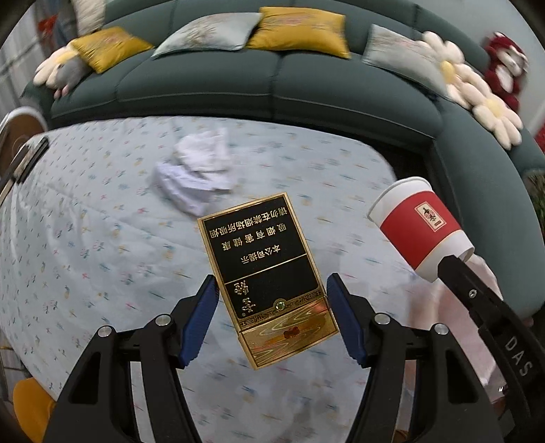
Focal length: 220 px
<question>Which is the more distant of the spot at (314, 126) and the spot at (291, 152)?
1. the spot at (291, 152)
2. the spot at (314, 126)</question>
<answer>2. the spot at (314, 126)</answer>
<question>I'd like the distance from the camera to the spot at (316, 200).
1. 1.23 metres
2. 0.14 metres
3. 0.60 metres
4. 0.29 metres</question>
<answer>4. 0.29 metres</answer>
<question>How far away from the viewer does the spot at (219, 224) sit?
1. 0.06 metres
2. 0.12 metres</question>
<answer>2. 0.12 metres</answer>
<question>Find which of the spot at (86, 233) and the spot at (343, 120) lies farther from the camera.
1. the spot at (86, 233)
2. the spot at (343, 120)</question>
<answer>2. the spot at (343, 120)</answer>
<question>Depth to the spot at (287, 184), please.
1. 0.31 metres
2. 1.09 metres
3. 0.58 metres
4. 0.16 metres</question>
<answer>1. 0.31 metres</answer>
